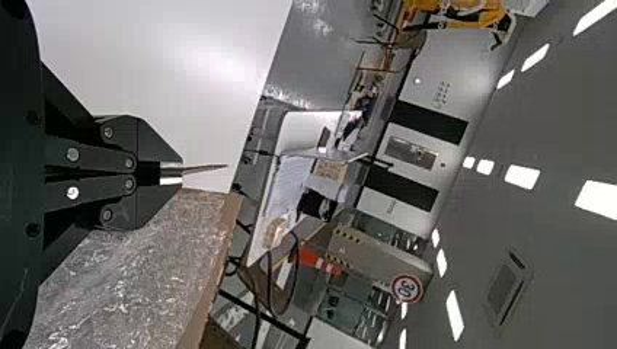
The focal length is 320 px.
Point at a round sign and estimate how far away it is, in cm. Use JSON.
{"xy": [405, 284], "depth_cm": 467.6}
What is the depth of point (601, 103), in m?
3.365
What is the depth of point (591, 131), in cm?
333.7
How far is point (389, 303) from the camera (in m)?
11.518
